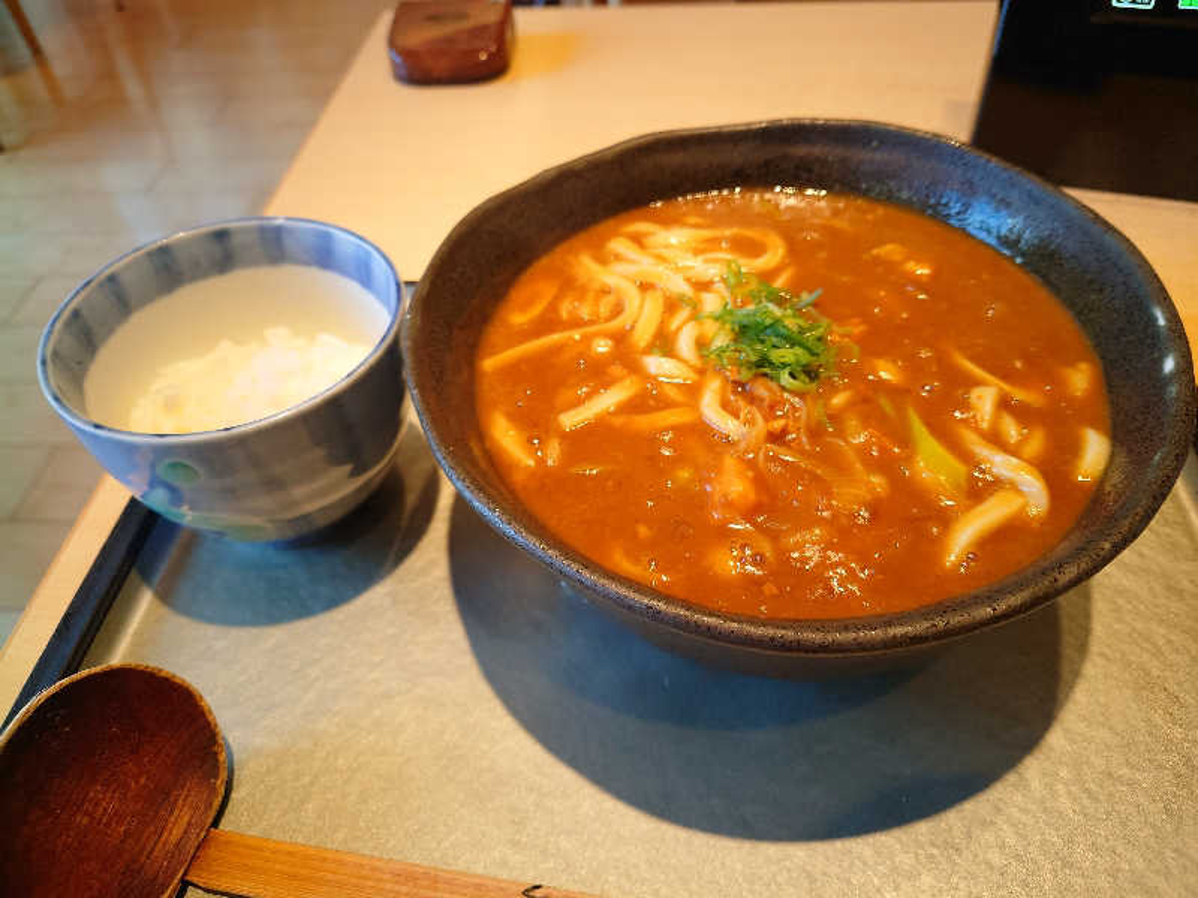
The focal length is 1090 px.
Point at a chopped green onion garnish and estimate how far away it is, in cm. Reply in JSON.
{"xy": [771, 334], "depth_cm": 30.4}
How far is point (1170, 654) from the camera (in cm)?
28.2
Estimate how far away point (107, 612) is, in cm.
30.4
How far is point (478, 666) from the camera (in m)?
0.291
